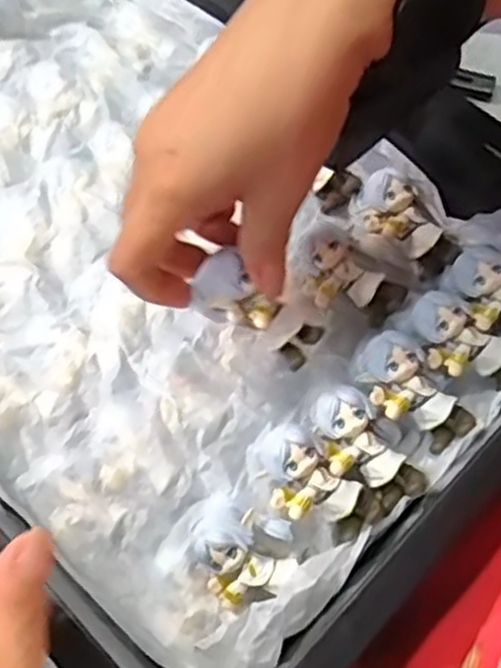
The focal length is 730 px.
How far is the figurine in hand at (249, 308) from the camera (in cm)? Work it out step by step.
Opposite edges: (200, 265), (315, 346)
True size ~ 6.1 cm
Size in pixels = sqrt((315 - 200)**2 + (346 - 265)**2) = 141 px
Distance from the camera = focal length * true size / size in pixels = 730 * 6.1 / 141 = 31.6 cm
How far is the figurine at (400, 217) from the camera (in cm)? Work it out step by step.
Opposite edges: (368, 176), (436, 276)
True size ~ 6.5 cm
Size in pixels = sqrt((436 - 368)**2 + (276 - 176)**2) = 121 px
Distance from the camera = focal length * true size / size in pixels = 730 * 6.5 / 121 = 39.2 cm
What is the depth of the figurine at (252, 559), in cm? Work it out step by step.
Opposite edges: (233, 500), (233, 609)
True size ~ 4.8 cm
Size in pixels = 609 - 500 = 109 px
Distance from the camera = focal length * true size / size in pixels = 730 * 4.8 / 109 = 32.1 cm
